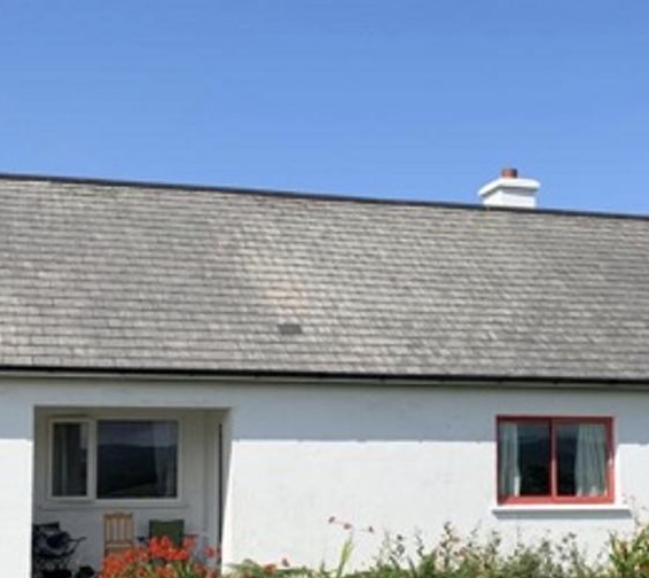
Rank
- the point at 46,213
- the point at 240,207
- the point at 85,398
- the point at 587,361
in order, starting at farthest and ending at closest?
the point at 587,361 → the point at 240,207 → the point at 85,398 → the point at 46,213

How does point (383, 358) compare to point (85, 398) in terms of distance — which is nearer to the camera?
point (85, 398)

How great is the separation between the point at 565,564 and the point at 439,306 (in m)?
4.43

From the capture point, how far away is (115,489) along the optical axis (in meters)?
14.9

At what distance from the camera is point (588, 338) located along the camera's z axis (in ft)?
46.6

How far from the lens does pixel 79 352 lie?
5292 millimetres

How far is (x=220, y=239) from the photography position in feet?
33.8

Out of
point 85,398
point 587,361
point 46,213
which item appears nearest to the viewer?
point 46,213

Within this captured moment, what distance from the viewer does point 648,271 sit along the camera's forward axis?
51.6 feet

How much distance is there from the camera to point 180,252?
362 inches

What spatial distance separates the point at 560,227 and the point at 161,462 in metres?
6.35

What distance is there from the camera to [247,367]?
1192cm

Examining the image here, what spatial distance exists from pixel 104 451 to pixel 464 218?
568 cm

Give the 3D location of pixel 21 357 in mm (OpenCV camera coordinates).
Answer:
(-1089, 252, 4187)

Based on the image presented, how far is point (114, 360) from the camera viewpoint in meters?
6.05

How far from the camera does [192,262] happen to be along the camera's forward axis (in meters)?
9.54

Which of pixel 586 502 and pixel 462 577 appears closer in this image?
pixel 462 577

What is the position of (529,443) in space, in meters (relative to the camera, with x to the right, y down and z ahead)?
(2.70, 2.03, 14.73)

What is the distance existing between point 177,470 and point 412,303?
408 centimetres

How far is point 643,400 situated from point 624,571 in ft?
21.6

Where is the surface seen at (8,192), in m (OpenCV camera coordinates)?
(-1.05, -0.31, 3.93)

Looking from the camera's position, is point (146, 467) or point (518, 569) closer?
point (518, 569)

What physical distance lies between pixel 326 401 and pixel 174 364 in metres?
6.47
